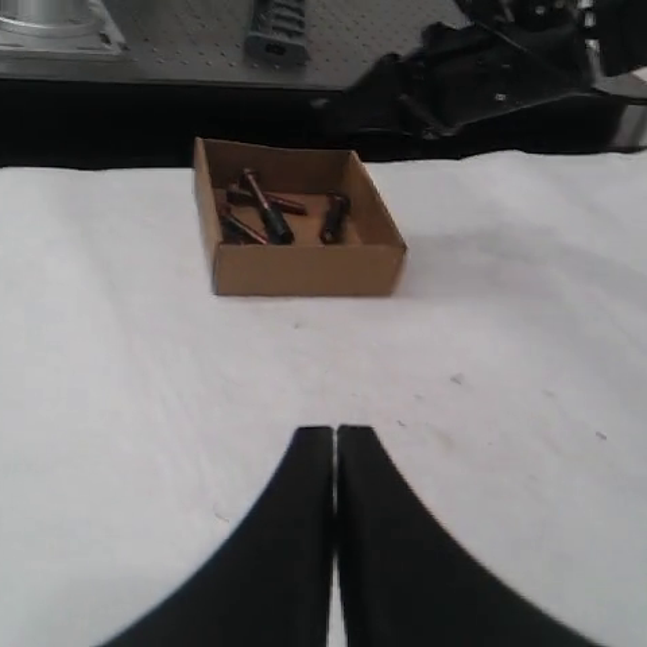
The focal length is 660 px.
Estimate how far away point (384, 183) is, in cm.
68.7
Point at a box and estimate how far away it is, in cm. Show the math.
Position in the image: (306, 270)
Edges: (200, 217), (390, 217)
Size in the image = 390 − 200 = 190 px
Physical size ≈ 15.4 cm
Distance from the camera = focal length × physical size ÷ size in the image = 660 × 15.4 ÷ 190 = 53.5 cm
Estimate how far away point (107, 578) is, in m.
0.331
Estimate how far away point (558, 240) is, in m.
0.677
